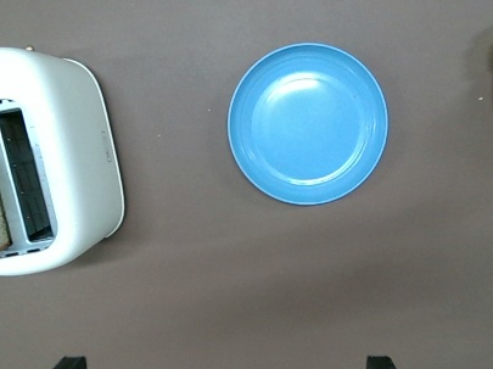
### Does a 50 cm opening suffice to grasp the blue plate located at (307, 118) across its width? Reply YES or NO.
YES.

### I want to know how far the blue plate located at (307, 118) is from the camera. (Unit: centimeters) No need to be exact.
Roughly 60 cm.

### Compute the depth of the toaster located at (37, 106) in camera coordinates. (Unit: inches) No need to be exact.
That's 18 in.

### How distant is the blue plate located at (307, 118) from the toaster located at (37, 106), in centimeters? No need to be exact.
Roughly 31 cm.

